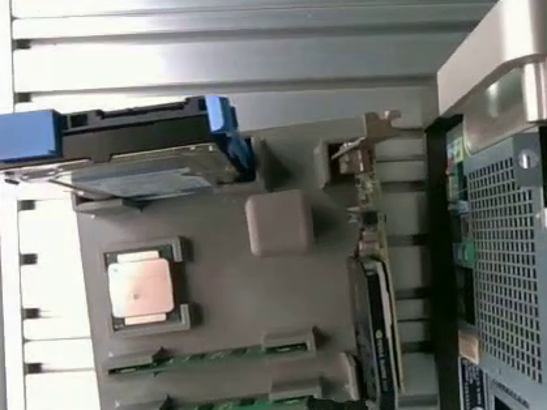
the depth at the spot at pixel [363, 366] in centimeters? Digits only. 33
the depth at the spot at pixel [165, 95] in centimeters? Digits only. 39
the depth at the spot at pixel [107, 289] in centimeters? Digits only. 38
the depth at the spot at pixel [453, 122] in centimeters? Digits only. 34
